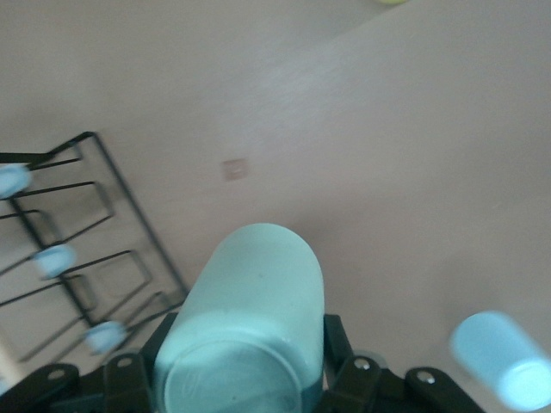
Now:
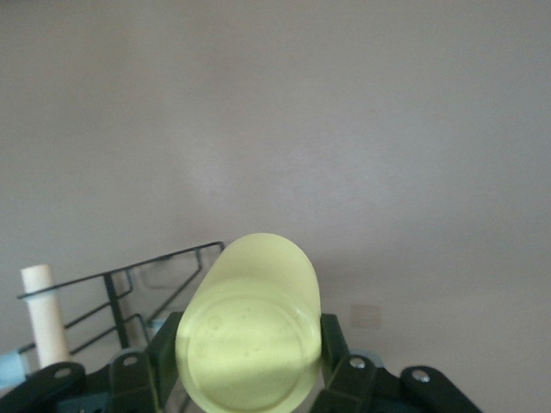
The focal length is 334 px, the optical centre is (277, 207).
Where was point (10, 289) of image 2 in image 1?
out of view
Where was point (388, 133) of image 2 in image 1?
out of view
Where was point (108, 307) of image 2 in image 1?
[15, 217]
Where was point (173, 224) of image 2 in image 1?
[46, 128]
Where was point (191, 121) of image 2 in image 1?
[31, 22]
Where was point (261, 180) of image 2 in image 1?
[113, 68]
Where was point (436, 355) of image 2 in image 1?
[297, 192]
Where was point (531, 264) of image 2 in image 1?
[364, 95]
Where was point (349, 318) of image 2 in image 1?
[219, 177]
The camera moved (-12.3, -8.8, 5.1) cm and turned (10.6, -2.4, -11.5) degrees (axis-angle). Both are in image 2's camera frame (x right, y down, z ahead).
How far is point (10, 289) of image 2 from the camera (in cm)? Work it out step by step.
In image 1: out of view, so can't triangulate
Depth by eye ~ 36.8 cm
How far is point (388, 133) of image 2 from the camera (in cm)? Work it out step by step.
In image 1: out of view, so can't triangulate
Depth by eye ~ 34.1 cm
